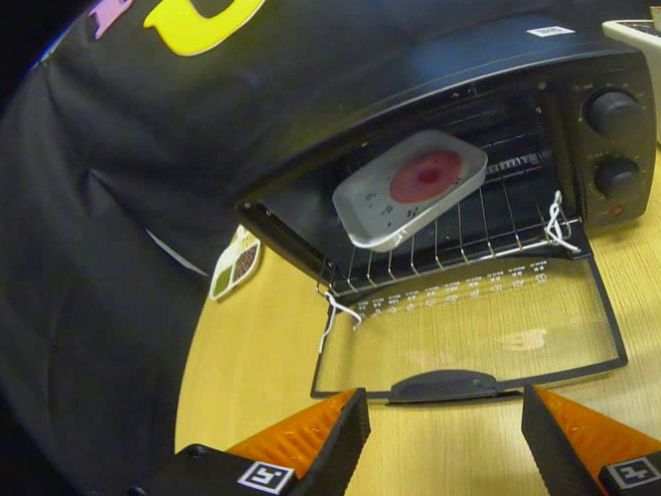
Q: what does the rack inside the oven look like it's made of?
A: it looks like it's made of thin metal wire.
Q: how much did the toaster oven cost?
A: i can't tell the price of the oven from a photo.
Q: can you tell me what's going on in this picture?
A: a gripper with orange and black fingers is facing an open black toaster oven on a wooden-looking table, with a pale tray holding a round reddish-pink thing inside.
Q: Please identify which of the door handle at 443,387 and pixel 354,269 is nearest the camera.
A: the door handle at 443,387
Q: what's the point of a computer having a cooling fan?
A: it moves air to carry heat away so the parts don't overheat.
